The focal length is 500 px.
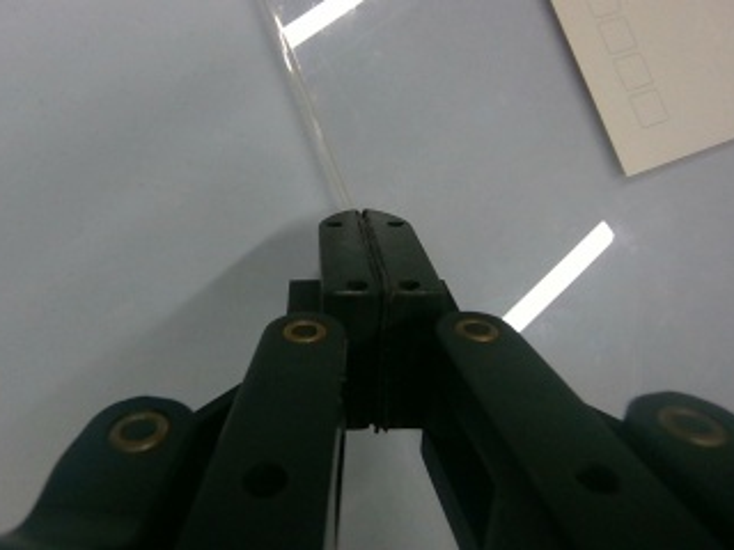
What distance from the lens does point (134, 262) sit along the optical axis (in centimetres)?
9.7

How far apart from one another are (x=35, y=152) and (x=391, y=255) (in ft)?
0.25

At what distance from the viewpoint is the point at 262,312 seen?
0.10 metres

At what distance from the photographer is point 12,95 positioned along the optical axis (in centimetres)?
9.5

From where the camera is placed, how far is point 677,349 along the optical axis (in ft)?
0.41

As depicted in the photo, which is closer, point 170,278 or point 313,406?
point 313,406

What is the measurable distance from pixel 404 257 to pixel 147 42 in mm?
75

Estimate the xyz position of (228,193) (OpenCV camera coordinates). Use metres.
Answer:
(-0.030, -0.017, 0.104)

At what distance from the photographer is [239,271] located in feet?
0.34

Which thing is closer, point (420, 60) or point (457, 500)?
point (457, 500)

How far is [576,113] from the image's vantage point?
0.422ft

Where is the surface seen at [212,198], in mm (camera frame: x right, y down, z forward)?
(-33, -16, 103)

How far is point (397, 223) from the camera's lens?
0.314ft

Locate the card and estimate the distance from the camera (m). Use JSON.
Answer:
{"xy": [698, 69], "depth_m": 0.140}

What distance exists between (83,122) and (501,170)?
9.4 cm

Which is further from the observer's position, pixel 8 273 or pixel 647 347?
pixel 647 347

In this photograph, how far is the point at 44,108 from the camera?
0.317 feet

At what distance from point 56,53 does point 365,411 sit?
96 millimetres
